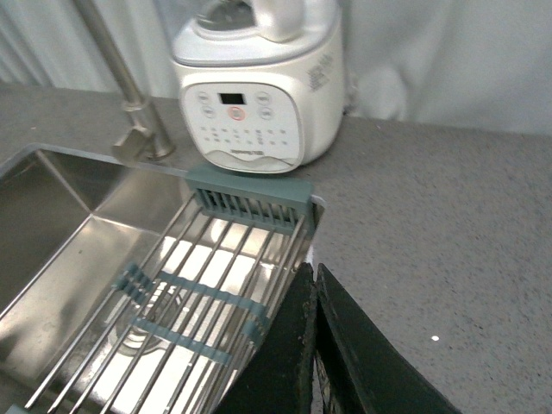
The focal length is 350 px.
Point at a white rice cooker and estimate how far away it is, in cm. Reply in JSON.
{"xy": [255, 95], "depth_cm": 36.9}
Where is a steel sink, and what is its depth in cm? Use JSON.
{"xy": [53, 224], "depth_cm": 69.5}
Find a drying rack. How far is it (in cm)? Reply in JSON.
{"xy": [216, 285], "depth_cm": 47.1}
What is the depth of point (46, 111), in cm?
72.5
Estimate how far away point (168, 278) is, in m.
0.489
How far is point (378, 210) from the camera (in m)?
0.410
